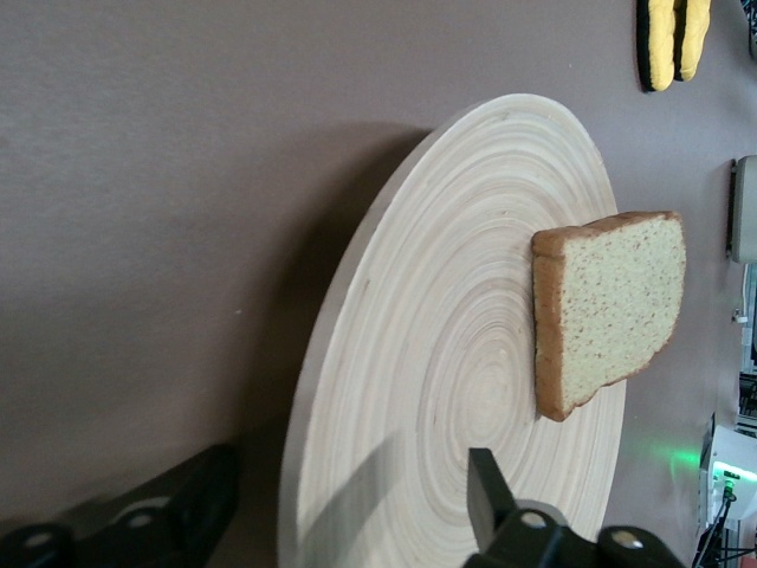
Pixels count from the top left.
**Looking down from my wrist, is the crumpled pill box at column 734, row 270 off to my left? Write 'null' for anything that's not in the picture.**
null

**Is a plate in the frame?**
Yes.

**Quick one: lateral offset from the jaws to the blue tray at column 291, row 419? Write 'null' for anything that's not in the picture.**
null

